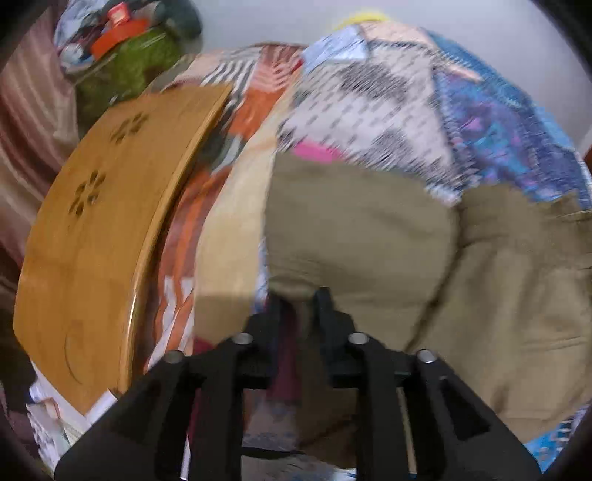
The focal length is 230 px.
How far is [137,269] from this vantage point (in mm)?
161

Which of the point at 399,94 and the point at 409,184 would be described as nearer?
the point at 409,184

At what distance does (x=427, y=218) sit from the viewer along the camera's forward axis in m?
0.14

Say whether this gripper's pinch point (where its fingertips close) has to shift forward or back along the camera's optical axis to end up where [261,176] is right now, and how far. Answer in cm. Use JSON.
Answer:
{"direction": "forward", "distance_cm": 4.2}

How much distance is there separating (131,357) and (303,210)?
0.18 metres

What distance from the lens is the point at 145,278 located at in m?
0.17

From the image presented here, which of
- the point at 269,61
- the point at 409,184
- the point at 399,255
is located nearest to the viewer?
the point at 399,255

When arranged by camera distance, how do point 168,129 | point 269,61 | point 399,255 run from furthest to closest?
1. point 269,61
2. point 168,129
3. point 399,255

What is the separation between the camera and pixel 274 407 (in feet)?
0.29

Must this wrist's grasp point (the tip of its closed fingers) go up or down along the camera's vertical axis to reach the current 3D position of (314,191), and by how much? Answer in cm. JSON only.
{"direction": "up", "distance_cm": 6.3}

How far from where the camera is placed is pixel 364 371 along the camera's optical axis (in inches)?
2.45

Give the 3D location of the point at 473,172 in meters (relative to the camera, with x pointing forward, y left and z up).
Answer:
(0.202, -0.209, 0.078)

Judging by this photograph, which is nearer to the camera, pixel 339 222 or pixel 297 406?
pixel 297 406

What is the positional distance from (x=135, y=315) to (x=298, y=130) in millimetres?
219

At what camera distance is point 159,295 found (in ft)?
0.59

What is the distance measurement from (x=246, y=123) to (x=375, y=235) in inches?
13.23

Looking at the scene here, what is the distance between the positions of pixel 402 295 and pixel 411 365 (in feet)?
0.19

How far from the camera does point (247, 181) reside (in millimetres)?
174

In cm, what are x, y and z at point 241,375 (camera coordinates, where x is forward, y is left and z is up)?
(6.4, 1.9, -4.6)

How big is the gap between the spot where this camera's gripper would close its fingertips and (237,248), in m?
0.05

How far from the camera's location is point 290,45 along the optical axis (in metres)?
0.42

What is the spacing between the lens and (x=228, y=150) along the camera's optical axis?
31.9 cm

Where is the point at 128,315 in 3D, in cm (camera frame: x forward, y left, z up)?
(14.3, 14.1, -6.5)

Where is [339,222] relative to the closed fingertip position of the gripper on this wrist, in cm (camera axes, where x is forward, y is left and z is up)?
(0.0, -2.5, 4.4)

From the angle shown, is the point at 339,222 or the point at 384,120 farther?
the point at 384,120

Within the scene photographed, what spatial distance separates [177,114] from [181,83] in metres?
0.21

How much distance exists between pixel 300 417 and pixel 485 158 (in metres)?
0.32
